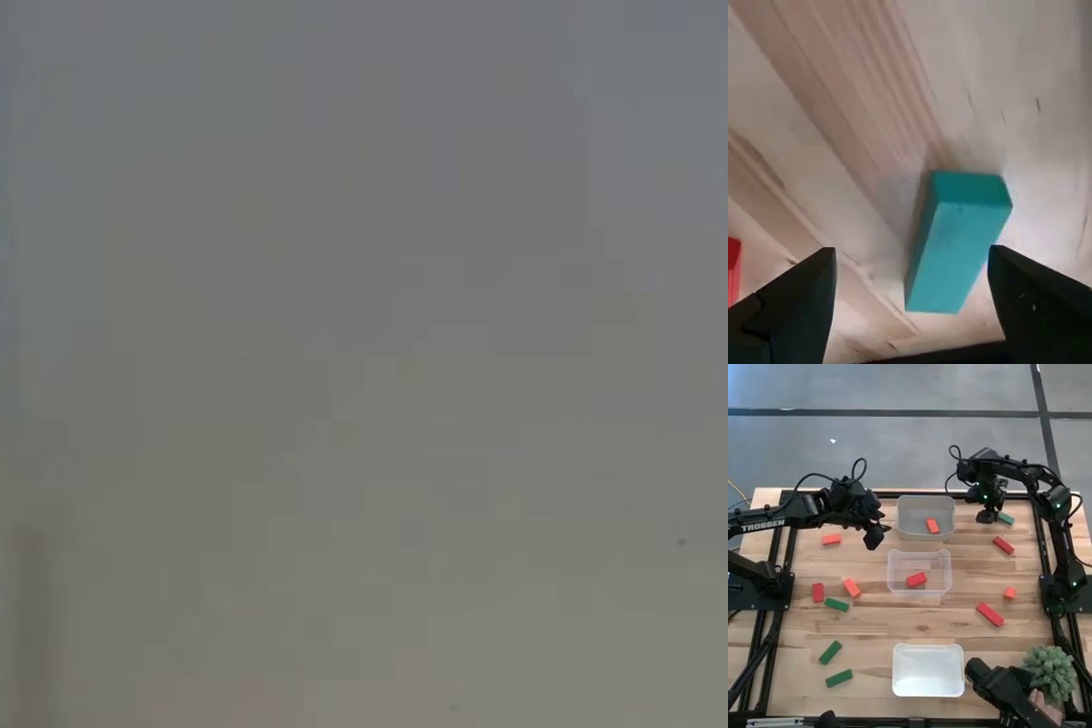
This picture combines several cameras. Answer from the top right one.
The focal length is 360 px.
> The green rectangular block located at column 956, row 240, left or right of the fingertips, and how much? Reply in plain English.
The lateral shift required before the jaws line up with the green rectangular block located at column 956, row 240 is 1.4 cm right.
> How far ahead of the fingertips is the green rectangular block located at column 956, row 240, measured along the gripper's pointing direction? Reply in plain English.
The approach depth from the fingertips to the green rectangular block located at column 956, row 240 is about 1.2 cm.
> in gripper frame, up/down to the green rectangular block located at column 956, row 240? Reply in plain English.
On the wrist cam picture, the green rectangular block located at column 956, row 240 is away from where the fingers aim, vertically, by 0.1 cm up.
